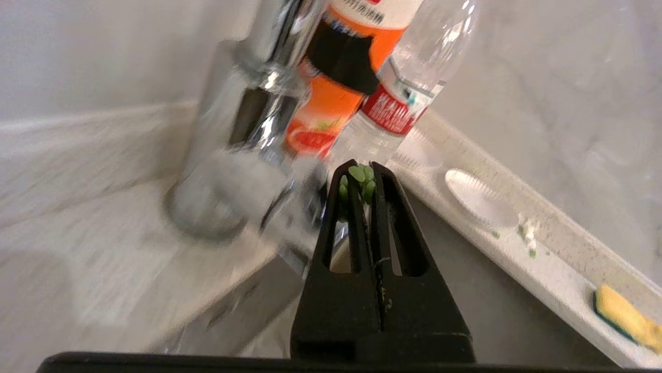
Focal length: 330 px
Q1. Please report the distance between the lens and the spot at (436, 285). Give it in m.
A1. 0.080

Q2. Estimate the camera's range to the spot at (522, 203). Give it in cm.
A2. 49.4

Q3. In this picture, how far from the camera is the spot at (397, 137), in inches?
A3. 13.0

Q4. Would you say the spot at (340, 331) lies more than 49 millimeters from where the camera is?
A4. Yes.

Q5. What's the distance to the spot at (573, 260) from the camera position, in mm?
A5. 477

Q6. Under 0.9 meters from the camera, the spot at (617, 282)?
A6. Yes.

